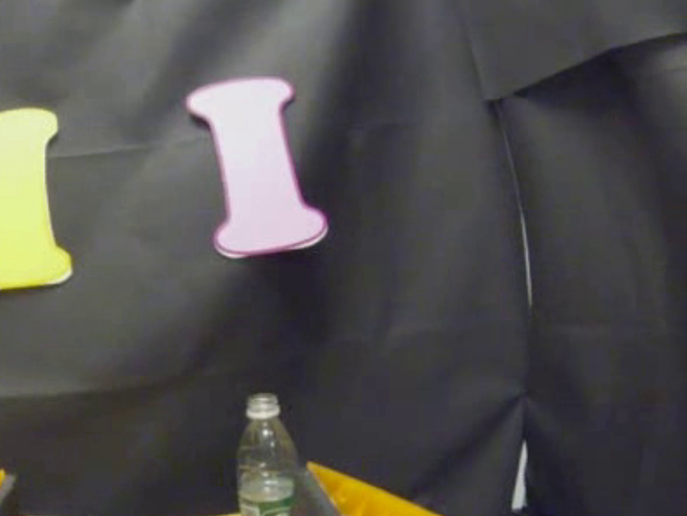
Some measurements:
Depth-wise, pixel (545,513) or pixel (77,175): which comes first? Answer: pixel (77,175)
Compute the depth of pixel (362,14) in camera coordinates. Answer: I'd say 89.6 cm.
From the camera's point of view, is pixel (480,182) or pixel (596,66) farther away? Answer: Pixel (480,182) is deeper.
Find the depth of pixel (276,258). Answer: It's about 82.4 cm away.
